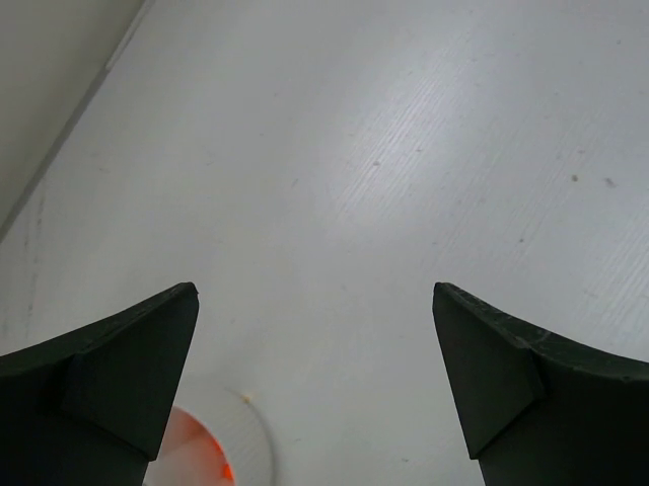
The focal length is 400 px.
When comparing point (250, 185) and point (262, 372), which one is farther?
point (250, 185)

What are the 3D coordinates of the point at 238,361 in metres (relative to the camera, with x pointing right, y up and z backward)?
(-0.086, -0.110, -0.385)

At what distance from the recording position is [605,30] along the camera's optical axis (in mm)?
351

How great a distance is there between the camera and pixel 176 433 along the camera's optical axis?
1.015 ft

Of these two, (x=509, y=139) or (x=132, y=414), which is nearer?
(x=132, y=414)

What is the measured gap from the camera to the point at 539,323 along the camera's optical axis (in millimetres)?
335

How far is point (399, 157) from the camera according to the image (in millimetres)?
376

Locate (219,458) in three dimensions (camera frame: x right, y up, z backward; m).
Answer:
(-0.092, -0.180, -0.337)

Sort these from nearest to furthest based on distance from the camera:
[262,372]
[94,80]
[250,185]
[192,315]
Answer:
[192,315] → [262,372] → [250,185] → [94,80]

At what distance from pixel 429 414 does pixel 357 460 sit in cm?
7.7

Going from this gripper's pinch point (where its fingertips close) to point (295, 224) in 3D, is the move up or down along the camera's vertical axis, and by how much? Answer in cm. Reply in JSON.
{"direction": "up", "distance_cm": 4.0}

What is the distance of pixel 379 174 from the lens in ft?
1.241

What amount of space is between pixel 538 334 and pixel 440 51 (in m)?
0.362

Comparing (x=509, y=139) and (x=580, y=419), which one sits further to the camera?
(x=509, y=139)

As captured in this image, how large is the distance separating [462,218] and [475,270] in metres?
0.048

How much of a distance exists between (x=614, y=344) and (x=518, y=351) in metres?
0.313

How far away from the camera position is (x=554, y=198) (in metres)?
0.344

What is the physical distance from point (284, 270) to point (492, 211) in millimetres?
200

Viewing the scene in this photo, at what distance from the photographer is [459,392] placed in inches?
4.76

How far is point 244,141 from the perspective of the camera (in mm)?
412

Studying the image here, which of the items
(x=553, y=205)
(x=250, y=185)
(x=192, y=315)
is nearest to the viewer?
(x=192, y=315)

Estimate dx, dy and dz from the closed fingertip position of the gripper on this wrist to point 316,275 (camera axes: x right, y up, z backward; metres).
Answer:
(-0.004, -0.010, -0.230)

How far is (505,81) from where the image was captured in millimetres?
364

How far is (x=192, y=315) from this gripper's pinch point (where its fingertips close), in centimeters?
4.6

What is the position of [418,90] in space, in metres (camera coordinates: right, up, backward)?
(0.087, 0.152, -0.380)

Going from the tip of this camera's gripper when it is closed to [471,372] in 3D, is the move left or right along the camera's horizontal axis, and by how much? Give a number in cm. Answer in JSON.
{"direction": "right", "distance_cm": 4.6}

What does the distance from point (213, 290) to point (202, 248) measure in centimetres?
4.5
